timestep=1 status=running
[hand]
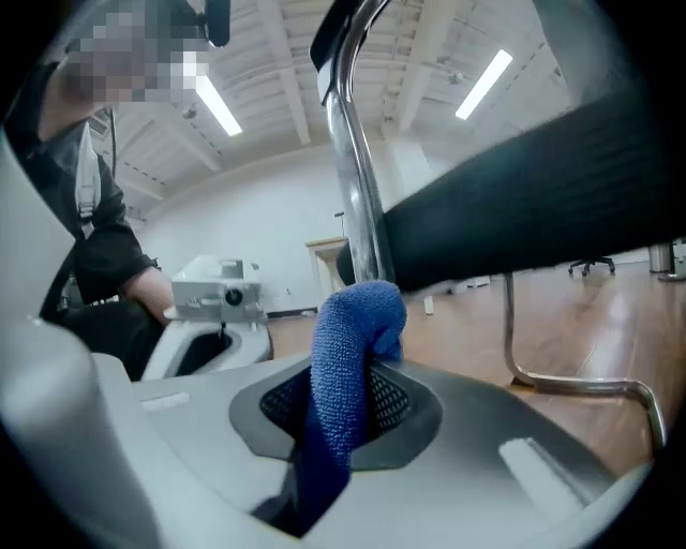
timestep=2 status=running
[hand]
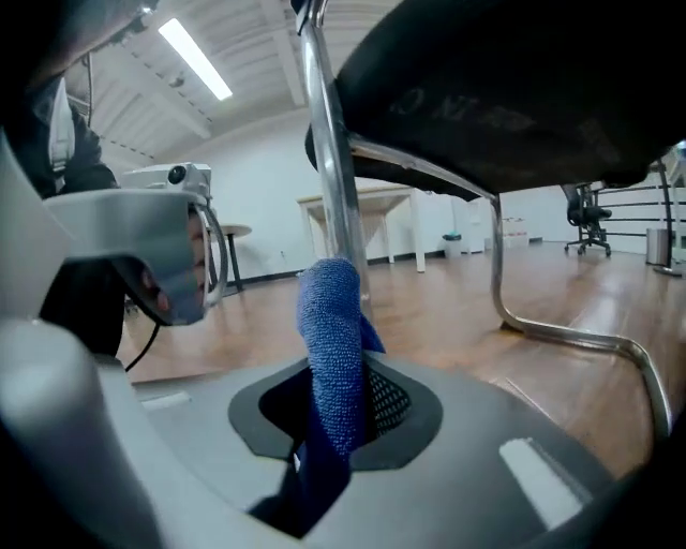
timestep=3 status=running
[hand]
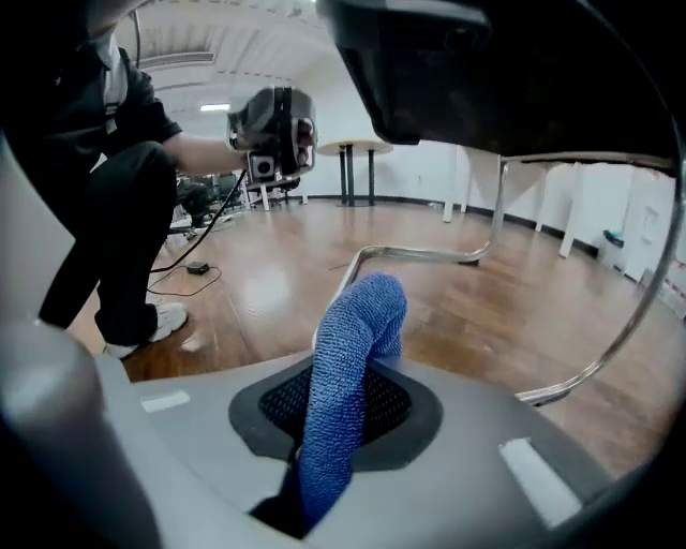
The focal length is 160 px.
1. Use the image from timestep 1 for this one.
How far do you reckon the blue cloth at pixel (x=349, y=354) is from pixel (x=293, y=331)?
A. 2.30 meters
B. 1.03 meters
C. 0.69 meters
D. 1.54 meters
D
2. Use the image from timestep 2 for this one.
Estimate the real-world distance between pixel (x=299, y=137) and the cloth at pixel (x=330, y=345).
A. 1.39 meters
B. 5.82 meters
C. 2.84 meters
C
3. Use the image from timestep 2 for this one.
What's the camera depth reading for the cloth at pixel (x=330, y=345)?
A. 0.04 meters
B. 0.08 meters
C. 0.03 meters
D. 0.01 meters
B
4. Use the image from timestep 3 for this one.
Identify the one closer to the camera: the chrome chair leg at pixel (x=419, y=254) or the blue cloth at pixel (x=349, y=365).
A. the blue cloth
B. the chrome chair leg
A
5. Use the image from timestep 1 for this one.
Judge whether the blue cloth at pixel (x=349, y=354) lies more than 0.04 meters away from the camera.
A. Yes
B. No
A
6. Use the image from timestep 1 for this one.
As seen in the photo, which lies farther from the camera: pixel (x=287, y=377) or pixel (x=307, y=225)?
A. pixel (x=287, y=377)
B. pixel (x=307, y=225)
B
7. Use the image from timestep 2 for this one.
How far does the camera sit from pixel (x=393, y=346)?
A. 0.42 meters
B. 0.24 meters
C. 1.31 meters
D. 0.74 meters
A
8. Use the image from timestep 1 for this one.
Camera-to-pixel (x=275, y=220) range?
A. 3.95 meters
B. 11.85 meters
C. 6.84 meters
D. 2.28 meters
D
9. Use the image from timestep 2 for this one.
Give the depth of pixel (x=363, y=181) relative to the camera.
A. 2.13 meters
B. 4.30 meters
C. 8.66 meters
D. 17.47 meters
A
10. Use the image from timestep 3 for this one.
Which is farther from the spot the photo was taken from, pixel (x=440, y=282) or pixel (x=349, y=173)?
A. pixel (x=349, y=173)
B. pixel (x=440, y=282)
A
